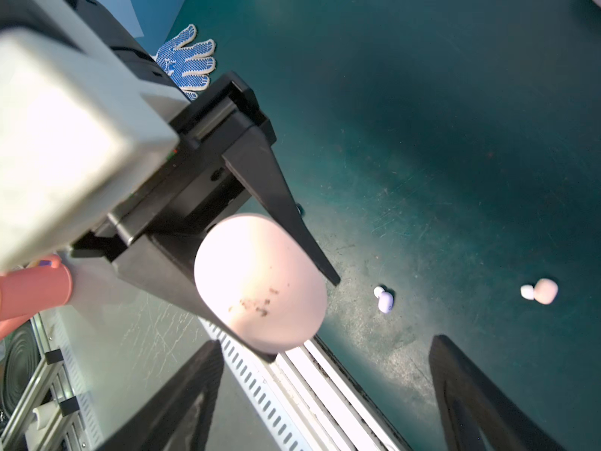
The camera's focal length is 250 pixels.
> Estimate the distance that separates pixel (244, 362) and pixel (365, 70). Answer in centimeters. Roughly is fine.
43 cm
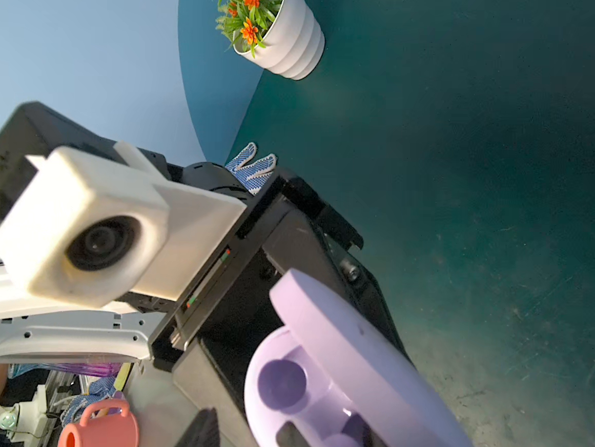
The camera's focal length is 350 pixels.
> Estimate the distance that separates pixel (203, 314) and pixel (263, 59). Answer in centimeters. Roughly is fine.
50 cm
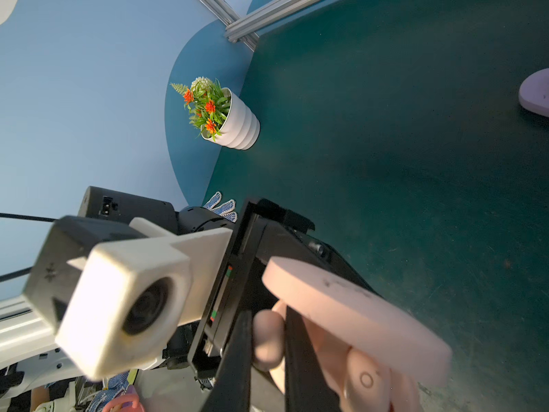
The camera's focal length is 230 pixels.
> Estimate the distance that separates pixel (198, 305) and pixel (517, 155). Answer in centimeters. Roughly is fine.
37 cm
